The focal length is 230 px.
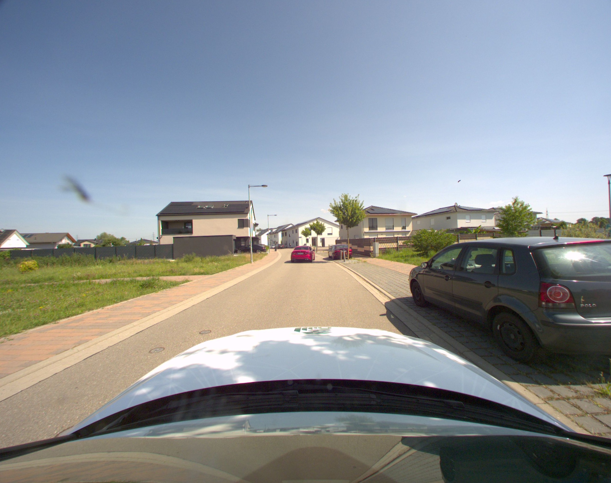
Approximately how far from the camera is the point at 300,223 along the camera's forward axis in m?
71.4

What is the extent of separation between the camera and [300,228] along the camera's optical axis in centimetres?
6477

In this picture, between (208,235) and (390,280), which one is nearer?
(390,280)

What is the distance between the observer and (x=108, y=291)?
7.39 m

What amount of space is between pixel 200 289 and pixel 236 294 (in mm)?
1566

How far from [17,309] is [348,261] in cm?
1654

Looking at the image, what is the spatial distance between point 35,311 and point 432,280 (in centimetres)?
879

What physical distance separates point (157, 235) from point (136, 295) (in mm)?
33011

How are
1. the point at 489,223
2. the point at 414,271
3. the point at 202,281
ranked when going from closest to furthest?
the point at 414,271 → the point at 202,281 → the point at 489,223

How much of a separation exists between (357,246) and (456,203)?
3268 cm

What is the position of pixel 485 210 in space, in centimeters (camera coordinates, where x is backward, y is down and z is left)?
(-4173, -526, -3198)

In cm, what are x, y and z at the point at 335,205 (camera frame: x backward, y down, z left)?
(-1925, -292, -219)

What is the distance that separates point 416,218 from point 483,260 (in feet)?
170

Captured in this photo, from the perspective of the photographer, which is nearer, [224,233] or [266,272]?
[266,272]

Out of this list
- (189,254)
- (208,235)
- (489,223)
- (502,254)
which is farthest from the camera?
(489,223)

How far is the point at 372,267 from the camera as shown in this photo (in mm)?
13436

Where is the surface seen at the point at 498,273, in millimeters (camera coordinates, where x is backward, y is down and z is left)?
(-3076, 439, -2539)

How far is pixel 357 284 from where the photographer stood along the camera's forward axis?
8.56m

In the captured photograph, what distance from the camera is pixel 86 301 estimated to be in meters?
6.08

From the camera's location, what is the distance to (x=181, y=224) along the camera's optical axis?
37.7 metres

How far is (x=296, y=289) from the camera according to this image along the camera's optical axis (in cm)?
783

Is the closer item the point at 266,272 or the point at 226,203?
the point at 266,272

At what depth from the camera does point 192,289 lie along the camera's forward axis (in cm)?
766
